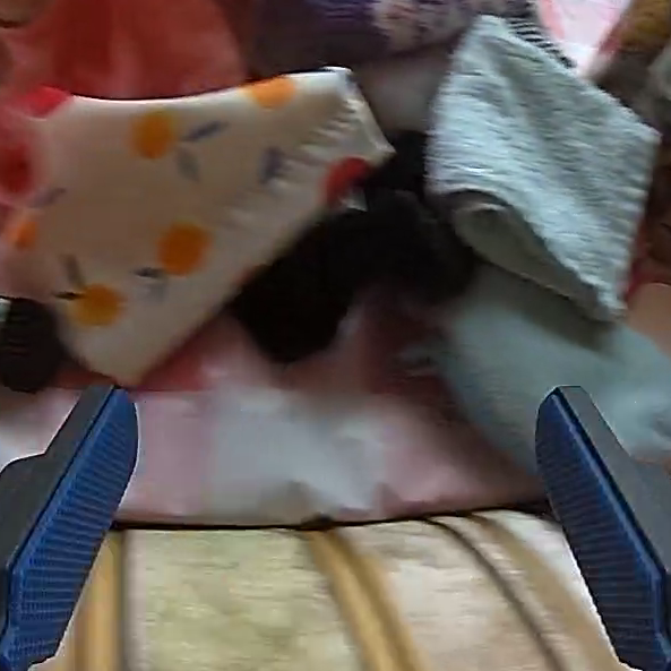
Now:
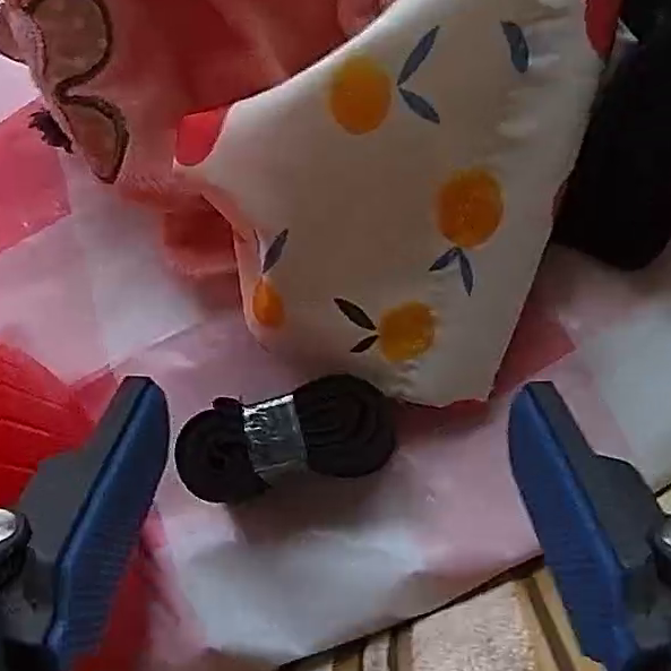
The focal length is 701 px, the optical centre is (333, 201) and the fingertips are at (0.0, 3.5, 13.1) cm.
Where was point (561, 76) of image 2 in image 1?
[290, 202]
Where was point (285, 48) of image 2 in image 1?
[137, 84]
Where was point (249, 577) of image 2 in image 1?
out of view
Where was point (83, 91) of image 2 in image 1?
out of view
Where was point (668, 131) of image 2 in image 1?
[340, 275]
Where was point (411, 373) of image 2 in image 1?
[85, 335]
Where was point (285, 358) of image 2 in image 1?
[14, 274]
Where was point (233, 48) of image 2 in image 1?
[103, 63]
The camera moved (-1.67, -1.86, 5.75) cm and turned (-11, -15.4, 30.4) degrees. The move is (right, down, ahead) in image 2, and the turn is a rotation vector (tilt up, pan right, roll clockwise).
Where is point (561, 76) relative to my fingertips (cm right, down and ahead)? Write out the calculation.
In image 1: (290, 202)
Lens distortion: too large to triangulate
Depth: about 13.6 cm
Right of the camera: about 4.7 cm
Down from the camera: about -2.5 cm
Offset = (right, down, depth) - fingertips = (4.7, -2.5, 13.6) - (0.0, 3.5, 13.1) = (4.7, -6.0, 0.5) cm
Would the fingertips close on that exact spot? no
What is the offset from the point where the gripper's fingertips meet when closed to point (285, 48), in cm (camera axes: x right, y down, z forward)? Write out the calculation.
In image 1: (137, 84)
Lens distortion: too large to triangulate
Depth: about 16.4 cm
Right of the camera = (x - centre x) * depth / focal length = (285 - 333) * 16.4 / 701 = -1.1 cm
Down from the camera = (y - centre y) * depth / focal length = (48 - 201) * 16.4 / 701 = -3.6 cm
Offset = (right, down, depth) - fingertips = (-1.1, -3.6, 16.4) - (0.0, 3.5, 13.1) = (-1.1, -7.1, 3.3) cm
Would the fingertips close on that exact spot? no
